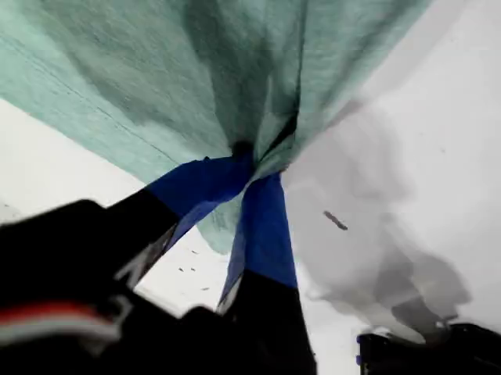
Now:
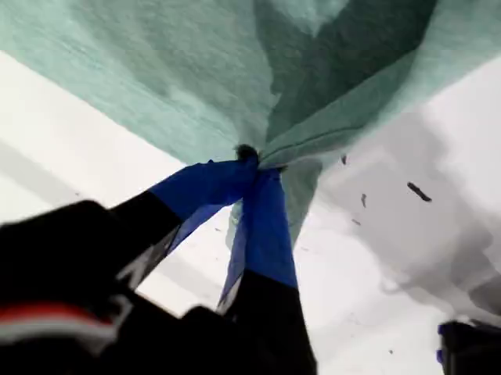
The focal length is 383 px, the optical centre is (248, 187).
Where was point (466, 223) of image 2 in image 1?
[382, 251]
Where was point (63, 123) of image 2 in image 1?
out of view
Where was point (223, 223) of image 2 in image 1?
hidden
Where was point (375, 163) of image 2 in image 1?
[293, 191]
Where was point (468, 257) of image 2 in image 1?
[385, 279]
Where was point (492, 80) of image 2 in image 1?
[404, 127]
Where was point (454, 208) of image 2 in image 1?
[370, 237]
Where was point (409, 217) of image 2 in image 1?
[329, 241]
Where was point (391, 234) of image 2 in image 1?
[312, 254]
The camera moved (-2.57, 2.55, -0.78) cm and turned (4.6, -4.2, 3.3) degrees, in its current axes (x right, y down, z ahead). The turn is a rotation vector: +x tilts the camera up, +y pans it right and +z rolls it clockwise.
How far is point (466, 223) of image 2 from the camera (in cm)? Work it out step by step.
In image 1: (382, 251)
Lens distortion: small
Without the rotation = (382, 251) rotated by (-4.6, 4.2, -3.3) degrees = (422, 276)
Disparity in y = 276 - 223 = 53 px
Pixels from centre = 276 - 187 = 89 px
Depth = (focal length * move down - pixels from centre * move ahead) / disparity = (383 * 2.55 - 89 * (-0.78)) / 53 = (976.65 - (-69.42)) / 53 = 1046.07 / 53 = 19.7 cm
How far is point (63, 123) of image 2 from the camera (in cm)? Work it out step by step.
In image 1: out of view, so can't triangulate
Estimated depth: about 20.5 cm
